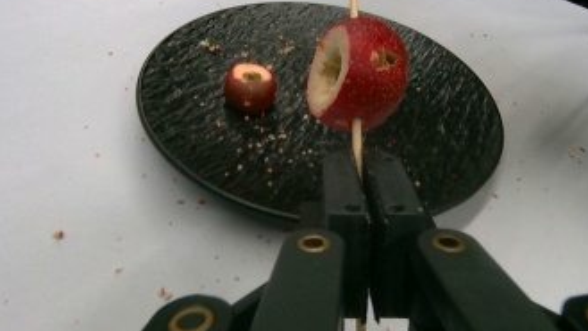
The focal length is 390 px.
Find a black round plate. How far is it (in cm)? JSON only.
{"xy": [440, 131], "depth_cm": 22.6}
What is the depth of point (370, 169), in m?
0.094
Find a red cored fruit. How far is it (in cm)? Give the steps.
Location: (360, 76)
Opposite edges: (355, 118), (362, 16)
Span in the image = sqrt((362 - 355)**2 + (118 - 16)**2) = 102 px
Real span ~ 2.3 cm
Distance = focal length * real span / span in the image = 390 * 2.3 / 102 = 8.8 cm
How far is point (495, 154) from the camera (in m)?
0.203
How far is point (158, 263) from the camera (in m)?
0.159
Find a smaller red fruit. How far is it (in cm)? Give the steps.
Location: (251, 88)
Opposite edges: (224, 89), (276, 89)
Span in the image = 276 - 224 = 52 px
Real span ~ 2.8 cm
Distance = focal length * real span / span in the image = 390 * 2.8 / 52 = 21.0 cm
